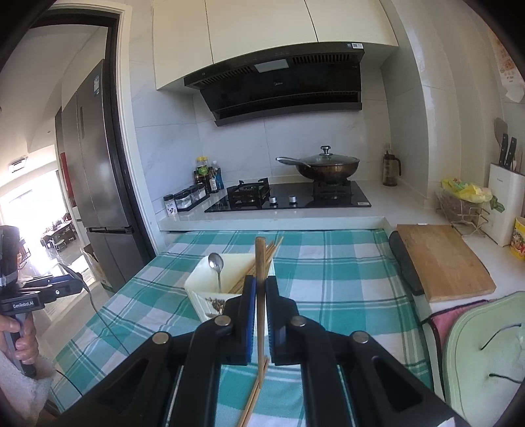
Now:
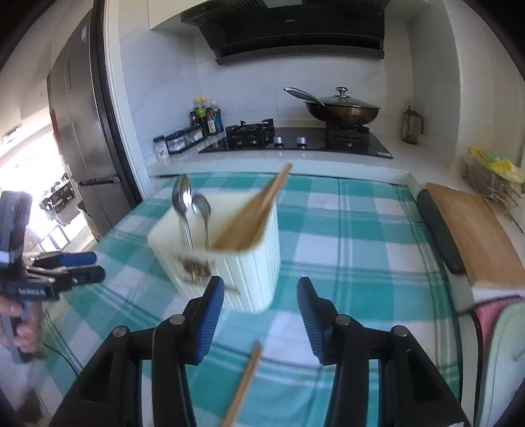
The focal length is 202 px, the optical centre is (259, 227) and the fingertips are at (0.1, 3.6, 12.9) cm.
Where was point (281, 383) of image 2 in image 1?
[284, 381]
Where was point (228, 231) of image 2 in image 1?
[238, 281]
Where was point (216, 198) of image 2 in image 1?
[226, 256]
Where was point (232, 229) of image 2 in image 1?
[241, 279]
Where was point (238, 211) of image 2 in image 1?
[245, 266]
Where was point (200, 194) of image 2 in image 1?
[215, 252]
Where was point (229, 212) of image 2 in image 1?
[237, 267]
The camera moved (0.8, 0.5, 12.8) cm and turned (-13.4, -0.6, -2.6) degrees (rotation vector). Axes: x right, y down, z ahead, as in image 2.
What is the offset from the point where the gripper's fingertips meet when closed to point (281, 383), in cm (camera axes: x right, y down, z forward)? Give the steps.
Same point in image 1: (284, 381)
Lens distortion: too large to triangulate
Estimated depth ≈ 18.9 cm
Right of the camera ≈ 2.8 cm
Down from the camera ≈ 18.8 cm
From the fingertips = (right, down, depth) − fingertips = (2.8, 18.8, 18.9) − (0.1, 3.6, 12.9) = (2.7, 15.2, 6.0) cm
Would closing now pinch that exact spot? no
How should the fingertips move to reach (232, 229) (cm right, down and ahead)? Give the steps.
Same point in image 1: (241, 279)
Lens distortion: too large to triangulate
Estimated depth ≈ 30.2 cm
Right of the camera = (x − centre x) × depth / focal length = (232 − 259) × 30.2 / 202 = -4.0 cm
Down from the camera = (y − centre y) × depth / focal length = (229 − 227) × 30.2 / 202 = 0.3 cm
From the fingertips = (right, down, depth) − fingertips = (-4.0, 0.3, 30.2) − (0.1, 3.6, 12.9) = (-4.1, -3.3, 17.3) cm
Would closing now pinch that exact spot? no
